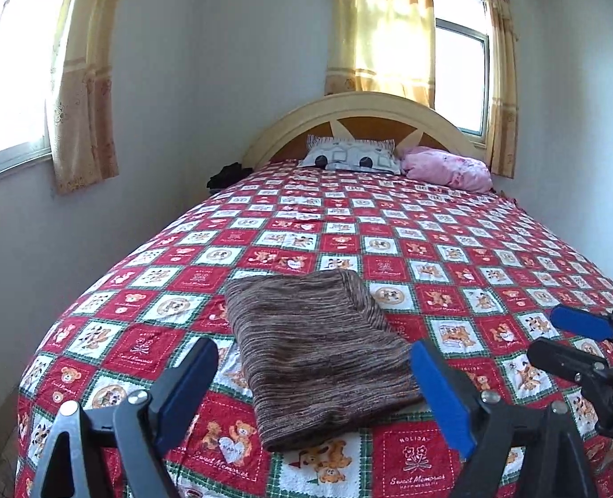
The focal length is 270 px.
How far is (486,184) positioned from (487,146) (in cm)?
55.3

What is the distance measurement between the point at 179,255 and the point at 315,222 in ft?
1.22

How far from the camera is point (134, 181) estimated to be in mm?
1365

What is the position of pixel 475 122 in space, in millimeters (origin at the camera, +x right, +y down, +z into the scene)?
(1324, -1031, 1693)

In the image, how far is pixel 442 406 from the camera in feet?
0.25

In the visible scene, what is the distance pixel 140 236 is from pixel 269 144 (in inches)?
43.03

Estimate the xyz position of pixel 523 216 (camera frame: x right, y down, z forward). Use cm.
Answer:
(109.3, -19.0, 105.5)

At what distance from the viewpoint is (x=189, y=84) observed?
1734 millimetres

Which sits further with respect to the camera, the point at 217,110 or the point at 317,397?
the point at 217,110

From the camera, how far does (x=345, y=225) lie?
72.3cm

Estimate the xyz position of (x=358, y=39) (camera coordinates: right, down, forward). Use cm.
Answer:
(35.3, -150.1, 149.8)

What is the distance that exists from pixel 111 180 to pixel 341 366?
1503mm

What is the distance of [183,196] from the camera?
194.5 centimetres

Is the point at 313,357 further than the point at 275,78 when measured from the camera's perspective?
No

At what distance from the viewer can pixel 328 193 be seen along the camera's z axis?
3.537 feet

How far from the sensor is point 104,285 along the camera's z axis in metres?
0.46

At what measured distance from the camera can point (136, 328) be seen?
0.33 metres

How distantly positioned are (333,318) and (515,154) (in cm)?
218.2

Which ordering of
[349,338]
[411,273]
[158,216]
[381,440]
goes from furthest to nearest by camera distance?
[158,216] → [411,273] → [349,338] → [381,440]

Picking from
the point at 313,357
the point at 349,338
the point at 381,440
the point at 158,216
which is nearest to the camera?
the point at 381,440

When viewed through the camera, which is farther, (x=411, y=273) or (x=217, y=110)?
(x=217, y=110)

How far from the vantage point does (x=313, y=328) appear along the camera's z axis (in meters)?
0.32

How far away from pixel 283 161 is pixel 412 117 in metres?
0.98
